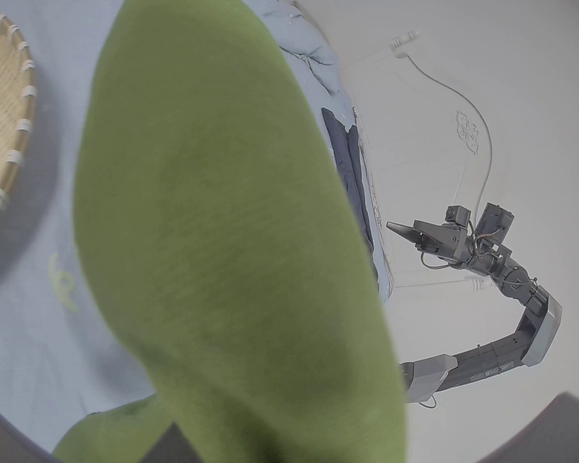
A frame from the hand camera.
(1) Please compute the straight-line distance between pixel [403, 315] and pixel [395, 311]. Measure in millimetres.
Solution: 50 mm
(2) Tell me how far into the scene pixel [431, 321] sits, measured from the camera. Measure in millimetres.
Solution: 901 mm
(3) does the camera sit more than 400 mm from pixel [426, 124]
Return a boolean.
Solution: True
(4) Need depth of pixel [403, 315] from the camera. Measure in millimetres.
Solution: 984 mm
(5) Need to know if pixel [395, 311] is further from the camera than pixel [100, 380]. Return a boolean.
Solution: True
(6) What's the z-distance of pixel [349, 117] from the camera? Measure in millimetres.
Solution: 1026 mm
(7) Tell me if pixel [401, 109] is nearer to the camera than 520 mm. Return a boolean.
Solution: False
